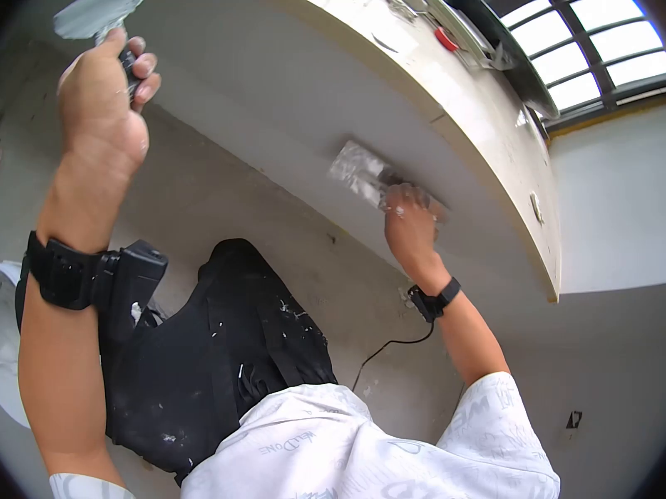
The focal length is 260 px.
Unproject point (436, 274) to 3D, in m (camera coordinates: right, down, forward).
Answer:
(0.157, 0.039, 0.364)

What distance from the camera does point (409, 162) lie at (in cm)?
38.1

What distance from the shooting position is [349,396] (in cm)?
41.2

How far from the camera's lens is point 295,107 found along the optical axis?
415 millimetres

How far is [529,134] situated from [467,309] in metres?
0.632

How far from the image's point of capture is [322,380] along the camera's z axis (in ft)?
1.350

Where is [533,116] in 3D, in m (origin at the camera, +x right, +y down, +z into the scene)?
(0.793, -0.520, 0.667)

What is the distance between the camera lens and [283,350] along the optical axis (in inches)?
16.26

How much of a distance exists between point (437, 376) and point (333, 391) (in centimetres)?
77.9

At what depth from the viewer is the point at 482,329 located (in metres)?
0.325

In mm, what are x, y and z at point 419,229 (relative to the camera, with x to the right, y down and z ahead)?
(130, -29, 369)

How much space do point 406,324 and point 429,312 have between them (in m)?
0.577

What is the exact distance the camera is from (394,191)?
393 millimetres

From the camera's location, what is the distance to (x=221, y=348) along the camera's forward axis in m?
0.332

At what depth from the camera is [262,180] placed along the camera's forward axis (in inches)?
26.59
